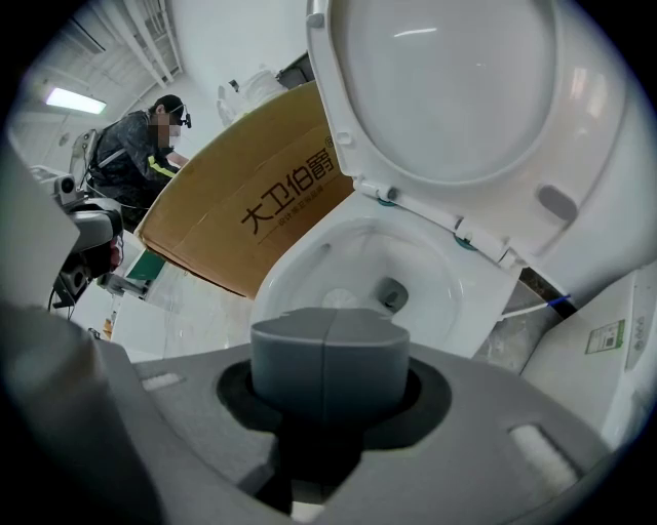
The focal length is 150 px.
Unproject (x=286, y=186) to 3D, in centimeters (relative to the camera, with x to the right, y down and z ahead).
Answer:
(-13.2, -21.6, 43.2)

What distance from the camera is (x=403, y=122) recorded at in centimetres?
15.2

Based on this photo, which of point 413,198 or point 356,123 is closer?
point 356,123

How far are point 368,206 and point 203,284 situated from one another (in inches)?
61.90

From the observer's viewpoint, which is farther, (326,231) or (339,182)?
(339,182)

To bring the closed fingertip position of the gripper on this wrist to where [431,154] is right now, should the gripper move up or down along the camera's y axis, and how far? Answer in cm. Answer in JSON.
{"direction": "up", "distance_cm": 18.6}

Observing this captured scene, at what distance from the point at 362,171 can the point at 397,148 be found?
0.093 m

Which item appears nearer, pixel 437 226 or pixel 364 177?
pixel 437 226

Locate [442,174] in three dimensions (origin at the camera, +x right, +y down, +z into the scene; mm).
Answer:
(145, -108, 161)

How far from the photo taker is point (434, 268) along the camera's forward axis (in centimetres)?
25.0

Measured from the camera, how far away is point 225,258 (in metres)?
0.434

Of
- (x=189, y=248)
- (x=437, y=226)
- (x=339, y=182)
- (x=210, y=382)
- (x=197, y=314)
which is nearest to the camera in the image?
(x=210, y=382)

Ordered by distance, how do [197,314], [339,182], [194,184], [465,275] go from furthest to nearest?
[197,314] > [339,182] > [194,184] > [465,275]

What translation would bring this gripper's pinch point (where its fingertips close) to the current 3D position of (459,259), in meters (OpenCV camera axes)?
(0.199, -0.050, 0.086)

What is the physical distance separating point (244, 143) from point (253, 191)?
128mm

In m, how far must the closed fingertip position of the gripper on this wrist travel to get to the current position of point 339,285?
0.297

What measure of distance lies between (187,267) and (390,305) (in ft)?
2.074

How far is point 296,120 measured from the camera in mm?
333

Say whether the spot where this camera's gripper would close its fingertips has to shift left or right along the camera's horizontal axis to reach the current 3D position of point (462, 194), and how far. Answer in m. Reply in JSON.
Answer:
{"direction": "right", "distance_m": 0.170}

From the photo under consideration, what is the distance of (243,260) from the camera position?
1.566 feet

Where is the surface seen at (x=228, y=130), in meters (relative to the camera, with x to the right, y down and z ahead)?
(-0.237, -0.295, 0.259)

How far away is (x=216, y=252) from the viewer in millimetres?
407

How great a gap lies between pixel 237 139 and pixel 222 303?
1.074 m

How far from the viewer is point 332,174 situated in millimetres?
496

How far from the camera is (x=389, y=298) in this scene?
45.5cm

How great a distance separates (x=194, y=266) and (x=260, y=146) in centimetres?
39.2

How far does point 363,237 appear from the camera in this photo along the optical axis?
0.356 m
